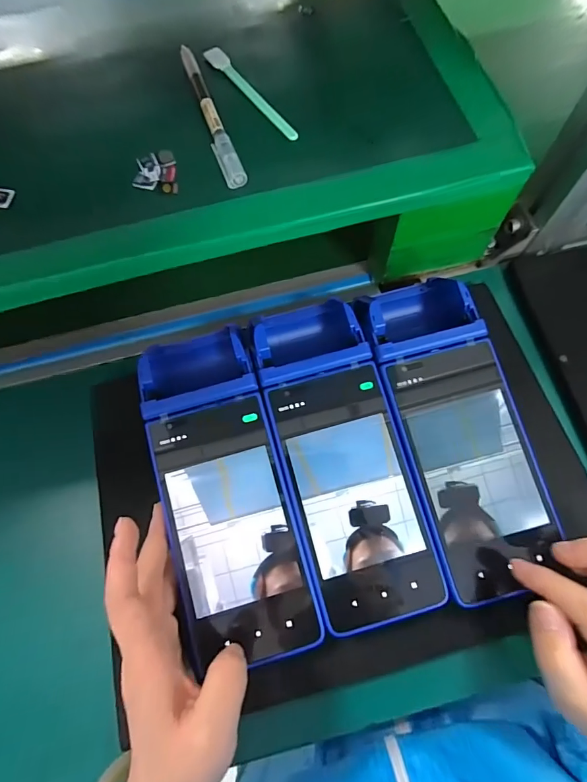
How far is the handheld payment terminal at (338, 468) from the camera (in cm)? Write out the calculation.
Opposite edges: (301, 310), (393, 621)
True size across the view ~ 22.9 cm
Size in pixels = sqrt((393 - 301)**2 + (621 - 310)**2) = 324 px
Focal length ~ 410 px
Depth = focal length * true size / size in pixels = 410 * 22.9 / 324 = 29.0 cm
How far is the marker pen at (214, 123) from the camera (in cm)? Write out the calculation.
Opposite edges: (180, 47), (242, 187)
True size across the view ~ 10.9 cm
Size in pixels = sqrt((242 - 180)**2 + (187 - 47)**2) = 153 px
Depth = focal length * true size / size in pixels = 410 * 10.9 / 153 = 29.2 cm
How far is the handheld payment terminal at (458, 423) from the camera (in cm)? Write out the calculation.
Opposite edges: (403, 287), (516, 593)
True size across the view ~ 23.1 cm
Size in pixels = sqrt((516 - 403)**2 + (593 - 287)**2) = 326 px
Depth = focal length * true size / size in pixels = 410 * 23.1 / 326 = 29.1 cm
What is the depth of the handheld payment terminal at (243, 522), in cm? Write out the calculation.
Opposite edges: (179, 342), (263, 664)
True size across the view ~ 22.9 cm
Size in pixels = sqrt((263 - 179)**2 + (664 - 342)**2) = 333 px
Depth = focal length * true size / size in pixels = 410 * 22.9 / 333 = 28.2 cm
